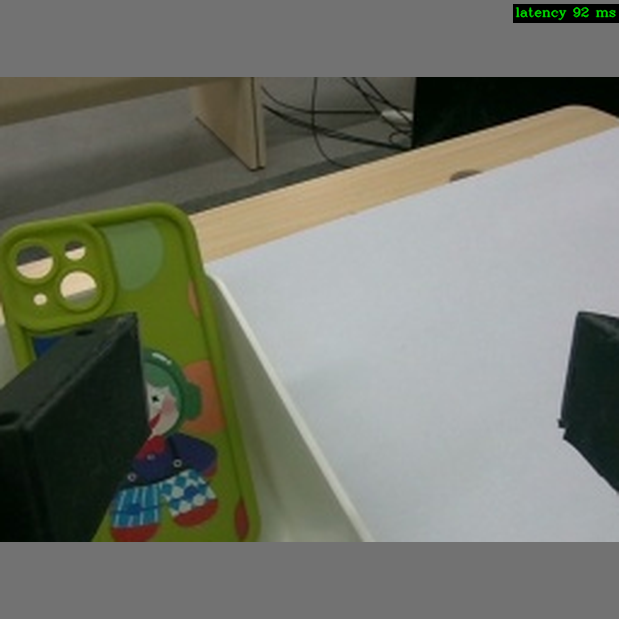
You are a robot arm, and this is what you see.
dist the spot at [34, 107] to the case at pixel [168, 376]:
1526 millimeters
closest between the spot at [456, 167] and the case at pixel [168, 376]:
the case at pixel [168, 376]
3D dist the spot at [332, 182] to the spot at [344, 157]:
1451 millimeters
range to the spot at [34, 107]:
1434 millimeters
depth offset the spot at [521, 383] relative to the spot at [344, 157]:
-1582 millimeters
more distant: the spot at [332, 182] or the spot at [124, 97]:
the spot at [124, 97]
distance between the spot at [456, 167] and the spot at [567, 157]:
102 millimeters
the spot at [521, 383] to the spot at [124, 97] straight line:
1546 millimeters
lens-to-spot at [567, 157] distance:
491 millimeters
